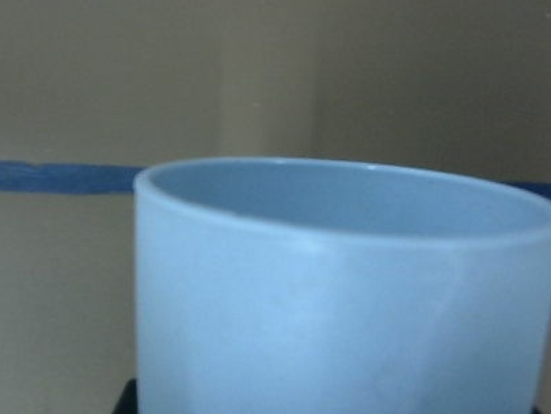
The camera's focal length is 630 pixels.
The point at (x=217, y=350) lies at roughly 10.4 centimeters from the camera.
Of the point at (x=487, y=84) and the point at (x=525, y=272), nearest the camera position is the point at (x=525, y=272).
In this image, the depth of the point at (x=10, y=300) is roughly 20.2 centimeters.
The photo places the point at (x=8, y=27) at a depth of 19.0 centimeters.
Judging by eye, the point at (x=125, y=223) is 20.2 centimeters from the camera.
